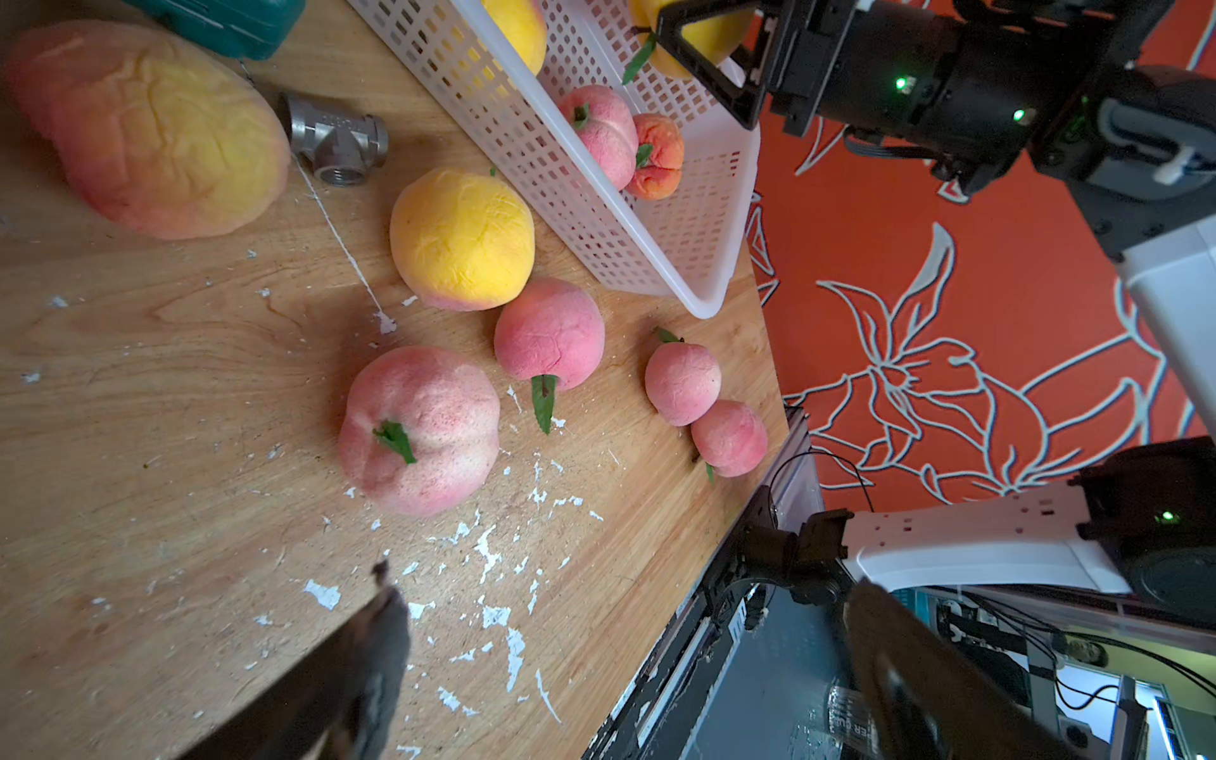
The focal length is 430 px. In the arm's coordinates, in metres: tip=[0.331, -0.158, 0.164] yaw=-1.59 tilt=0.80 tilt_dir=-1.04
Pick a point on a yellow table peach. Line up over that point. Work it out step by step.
Yellow table peach: pixel (460, 240)
Where the gripper would land: (428, 470)
Gap right in the image ≈ 0.022 m
Gap up in the image ≈ 0.099 m
Image right, in the arm's axes = (cos(yaw), sin(yaw)) = (cos(-1.59), sin(-1.59)) = (-0.019, -1.000)
Image up, in the arm's axes = (-sin(yaw), cos(yaw)) = (1.000, -0.019)
Move = gap right * image right + gap up * image up = 0.022 * (-0.019, -1.000) + 0.099 * (1.000, -0.019) = (0.099, -0.024) m
Goal = tip + move = (0.331, -0.158) + (0.099, -0.024) = (0.430, -0.182) m
Distance to move = sqrt(0.099^2 + (-0.024)^2) = 0.102 m
Already lined up (within 0.02 m)? 0.102 >= 0.02, so no
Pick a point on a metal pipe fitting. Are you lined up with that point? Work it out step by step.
Metal pipe fitting: pixel (336, 142)
Where the gripper would land: (428, 470)
Gap right in the image ≈ -0.023 m
Gap up in the image ≈ 0.139 m
Image right, in the arm's axes = (cos(yaw), sin(yaw)) = (cos(-1.59), sin(-1.59)) = (-0.019, -1.000)
Image up, in the arm's axes = (-sin(yaw), cos(yaw)) = (1.000, -0.019)
Move = gap right * image right + gap up * image up = -0.023 * (-0.019, -1.000) + 0.139 * (1.000, -0.019) = (0.139, 0.020) m
Goal = tip + move = (0.331, -0.158) + (0.139, 0.020) = (0.470, -0.138) m
Distance to move = sqrt(0.139^2 + 0.020^2) = 0.140 m
Lined up (within 0.02 m)? 0.140 >= 0.02, so no
